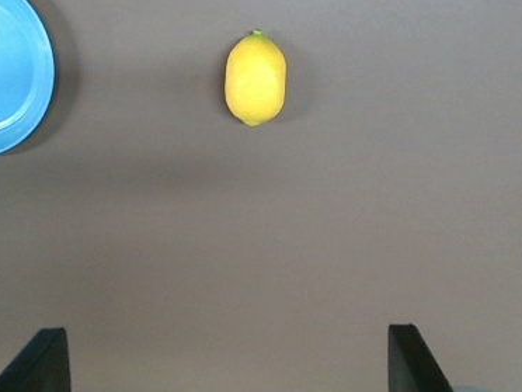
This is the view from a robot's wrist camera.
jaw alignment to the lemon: 0.6 centimetres to the right and 8.3 centimetres up
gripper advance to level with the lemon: 35.7 centimetres
